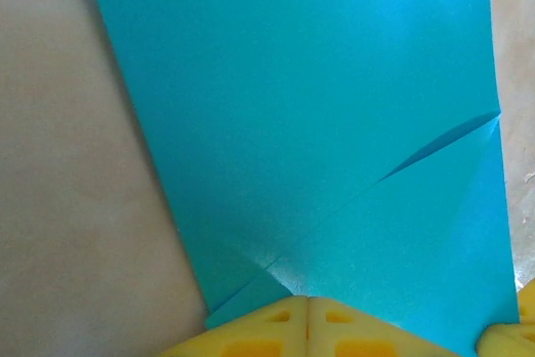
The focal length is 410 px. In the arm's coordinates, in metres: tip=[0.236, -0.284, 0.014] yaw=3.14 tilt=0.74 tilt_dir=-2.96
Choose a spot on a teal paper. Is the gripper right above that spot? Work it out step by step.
Teal paper: pixel (306, 62)
Spot straight below the gripper: (301, 313)
Error right in the image ≈ 0.000 m
Error up in the image ≈ 0.058 m
Image right, in the arm's axes = (cos(yaw), sin(yaw)) = (cos(3.14), sin(3.14)) = (-1.000, 0.002)
Image up, in the arm's axes = (-sin(yaw), cos(yaw)) = (-0.002, -1.000)
Move = error right · image right + error up · image up = 0.000 · (-1.000, 0.002) + 0.058 · (-0.002, -1.000) = (0.000, -0.058) m
New position = tip + move = (0.236, -0.284) + (0.000, -0.058) = (0.236, -0.342) m
Length of the move = √(0.000² + (-0.058)²) = 0.058 m
Lined up (within 0.02 m)? 0.058 ≥ 0.02, so no
